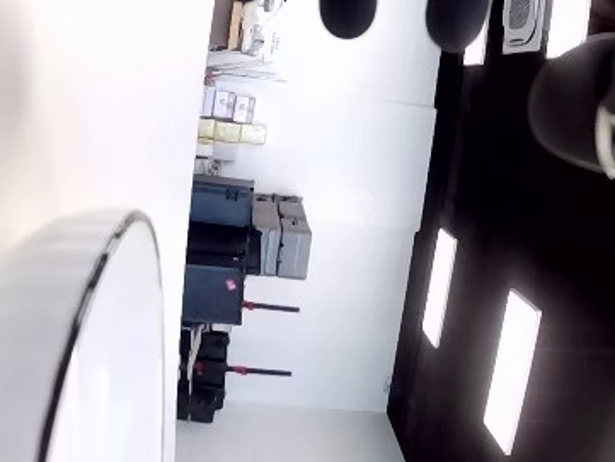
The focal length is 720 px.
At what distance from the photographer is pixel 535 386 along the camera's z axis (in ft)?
11.81

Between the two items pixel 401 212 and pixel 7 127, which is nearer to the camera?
pixel 7 127

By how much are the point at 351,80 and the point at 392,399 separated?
8.217 feet

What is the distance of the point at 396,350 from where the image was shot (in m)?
5.44

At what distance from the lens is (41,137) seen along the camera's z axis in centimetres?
17.6

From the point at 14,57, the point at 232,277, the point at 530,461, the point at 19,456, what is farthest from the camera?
the point at 232,277

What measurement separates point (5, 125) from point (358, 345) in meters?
5.38

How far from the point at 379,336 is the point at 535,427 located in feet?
6.54

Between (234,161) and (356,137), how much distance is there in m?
0.93

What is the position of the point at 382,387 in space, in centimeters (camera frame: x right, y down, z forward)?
(58.0, 124.4, 554.2)

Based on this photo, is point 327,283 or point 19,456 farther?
point 327,283

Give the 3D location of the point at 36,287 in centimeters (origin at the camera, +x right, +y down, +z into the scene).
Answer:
(-3.9, 0.8, 9.6)

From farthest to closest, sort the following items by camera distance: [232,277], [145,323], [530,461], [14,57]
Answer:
[232,277] → [530,461] → [145,323] → [14,57]

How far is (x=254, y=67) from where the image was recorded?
16.617 ft

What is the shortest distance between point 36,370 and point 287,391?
5.67 m

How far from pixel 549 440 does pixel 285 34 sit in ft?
10.72

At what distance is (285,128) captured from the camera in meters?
5.15

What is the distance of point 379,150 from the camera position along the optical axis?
200.99 inches

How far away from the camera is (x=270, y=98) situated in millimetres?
5109

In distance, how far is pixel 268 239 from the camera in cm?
488.0

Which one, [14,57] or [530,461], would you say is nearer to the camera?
[14,57]

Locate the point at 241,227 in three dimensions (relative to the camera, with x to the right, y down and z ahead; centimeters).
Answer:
(-46.6, -2.2, 500.6)

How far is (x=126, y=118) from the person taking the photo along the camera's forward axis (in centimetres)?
30.0
